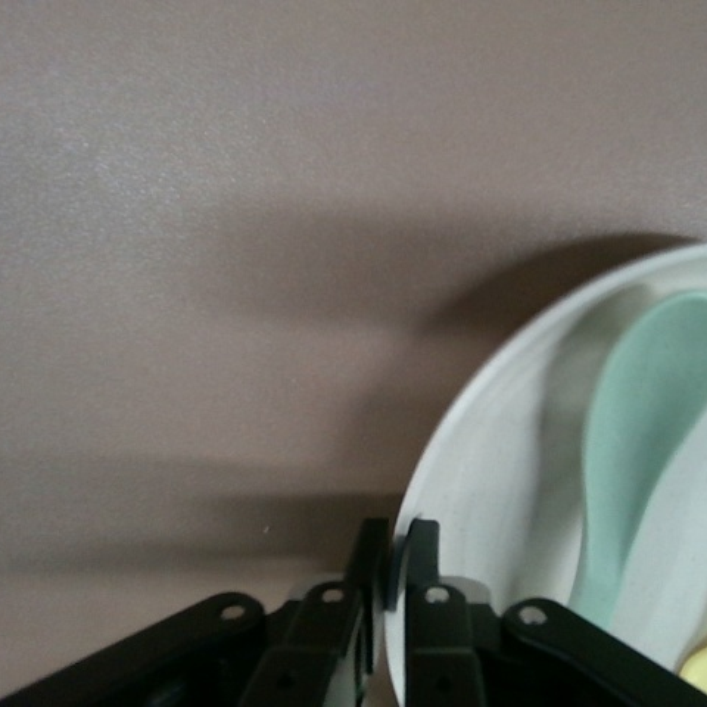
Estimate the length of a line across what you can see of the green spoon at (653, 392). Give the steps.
Actual size ≈ 7.7 cm
Edge pixels: (582, 545), (701, 292)
Size in the image = sqrt((701 - 582)^2 + (545 - 292)^2) = 280 px
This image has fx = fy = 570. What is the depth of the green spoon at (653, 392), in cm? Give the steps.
Distance from the camera = focal length * actual size / size in the image = 570 * 7.7 / 280 = 15.7 cm
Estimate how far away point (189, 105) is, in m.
0.140
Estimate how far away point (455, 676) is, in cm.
8.7
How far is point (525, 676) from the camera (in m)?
0.107
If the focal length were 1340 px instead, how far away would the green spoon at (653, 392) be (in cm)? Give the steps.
Distance from the camera = focal length * actual size / size in the image = 1340 * 7.7 / 280 = 36.9 cm
